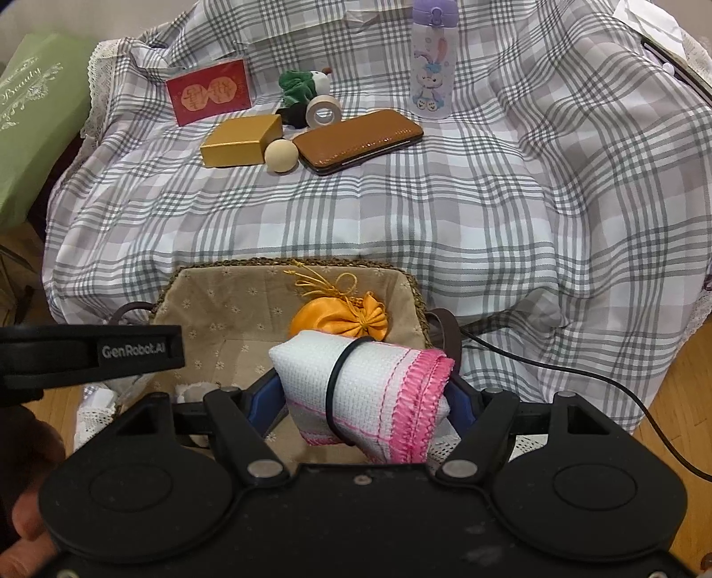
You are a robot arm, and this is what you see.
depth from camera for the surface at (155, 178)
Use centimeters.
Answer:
37.4cm
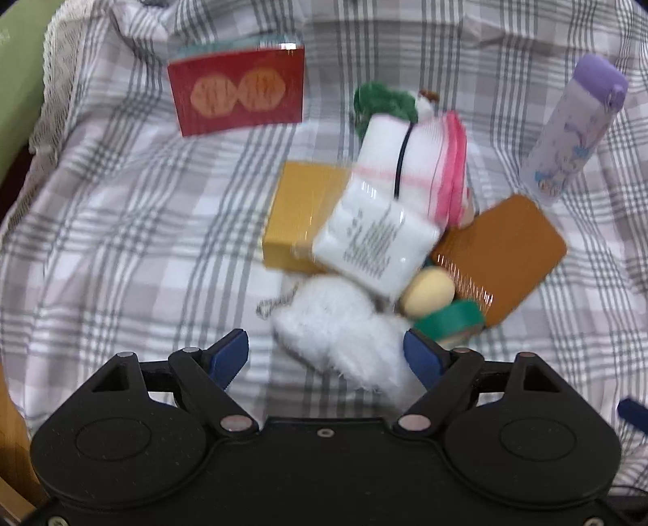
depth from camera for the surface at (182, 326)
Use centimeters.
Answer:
18.8cm
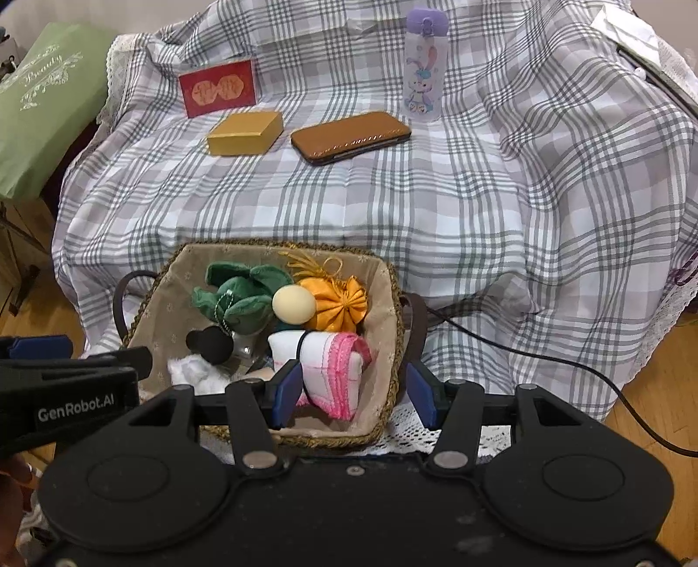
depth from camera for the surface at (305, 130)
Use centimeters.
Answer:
40.0cm
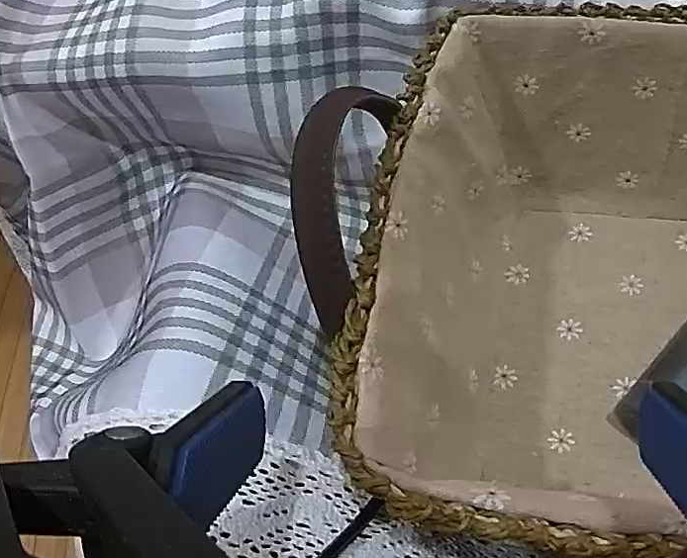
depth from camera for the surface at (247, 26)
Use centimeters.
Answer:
27.9cm
